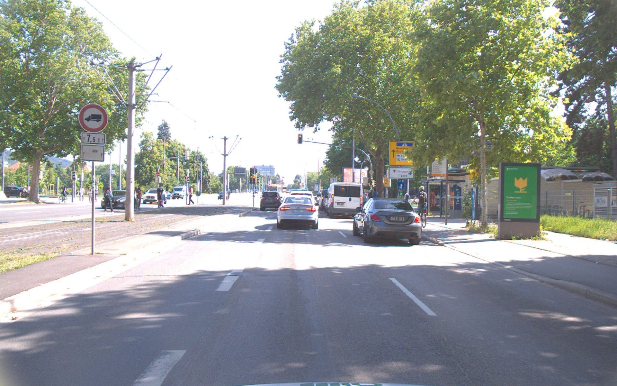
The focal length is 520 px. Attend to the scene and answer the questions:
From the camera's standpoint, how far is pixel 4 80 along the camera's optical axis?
43.4 m

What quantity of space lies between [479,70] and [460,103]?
134 cm

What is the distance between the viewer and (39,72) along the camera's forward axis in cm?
4244

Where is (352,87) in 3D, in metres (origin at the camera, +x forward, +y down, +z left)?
(44.40, -8.37, -3.29)

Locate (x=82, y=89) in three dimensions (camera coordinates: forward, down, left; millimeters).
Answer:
(51558, -9456, 23015)

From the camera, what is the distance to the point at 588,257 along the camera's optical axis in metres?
12.3

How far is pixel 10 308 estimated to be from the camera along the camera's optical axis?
675 cm

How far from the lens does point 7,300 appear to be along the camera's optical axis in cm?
684

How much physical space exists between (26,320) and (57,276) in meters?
2.47

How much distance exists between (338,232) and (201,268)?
1077cm

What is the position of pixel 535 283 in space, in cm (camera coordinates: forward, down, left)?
(978, 168, -418)

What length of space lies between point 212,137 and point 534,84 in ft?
137

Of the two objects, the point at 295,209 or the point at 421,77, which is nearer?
the point at 295,209

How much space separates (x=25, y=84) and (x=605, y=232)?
43.2m

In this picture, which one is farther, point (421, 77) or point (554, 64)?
point (421, 77)

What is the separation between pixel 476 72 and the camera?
59.7ft

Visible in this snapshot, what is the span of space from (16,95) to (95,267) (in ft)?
129

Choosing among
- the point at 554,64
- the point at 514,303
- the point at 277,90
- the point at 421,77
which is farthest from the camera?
the point at 277,90

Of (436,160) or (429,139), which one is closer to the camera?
(429,139)

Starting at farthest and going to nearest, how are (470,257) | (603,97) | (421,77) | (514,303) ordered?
(603,97) > (421,77) > (470,257) > (514,303)

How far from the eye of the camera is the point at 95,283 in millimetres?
8960

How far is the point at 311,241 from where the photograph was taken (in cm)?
1649

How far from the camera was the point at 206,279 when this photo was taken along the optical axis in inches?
360
